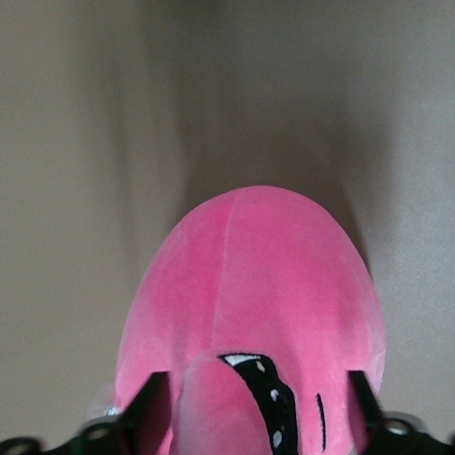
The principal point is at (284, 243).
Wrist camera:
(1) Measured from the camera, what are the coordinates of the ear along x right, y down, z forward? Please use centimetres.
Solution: (-1.9, 6.0, 11.4)
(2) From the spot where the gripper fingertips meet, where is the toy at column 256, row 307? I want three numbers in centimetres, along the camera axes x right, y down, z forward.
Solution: (-0.1, -3.2, 0.3)
